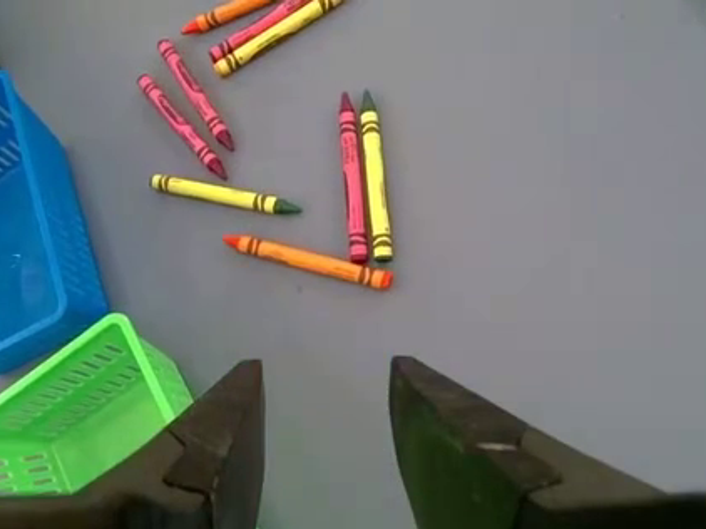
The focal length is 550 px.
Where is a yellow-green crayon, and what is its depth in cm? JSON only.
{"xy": [382, 243], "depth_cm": 25.8}
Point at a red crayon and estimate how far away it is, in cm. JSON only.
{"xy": [193, 89], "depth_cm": 31.2}
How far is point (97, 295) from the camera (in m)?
0.294
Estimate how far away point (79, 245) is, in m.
0.300
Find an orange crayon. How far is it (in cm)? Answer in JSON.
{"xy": [330, 267], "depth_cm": 26.5}
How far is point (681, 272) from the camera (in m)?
0.223
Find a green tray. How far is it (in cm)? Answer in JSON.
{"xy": [54, 432], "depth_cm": 29.4}
